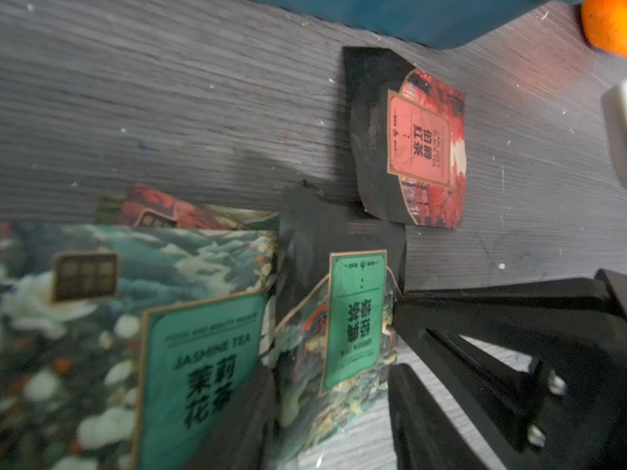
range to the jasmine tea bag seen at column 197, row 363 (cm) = 7.0
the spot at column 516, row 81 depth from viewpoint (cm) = 18.9
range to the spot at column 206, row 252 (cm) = 7.1
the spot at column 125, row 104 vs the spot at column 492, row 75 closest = spot at column 125, row 104
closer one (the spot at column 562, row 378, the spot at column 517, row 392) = spot at column 562, row 378
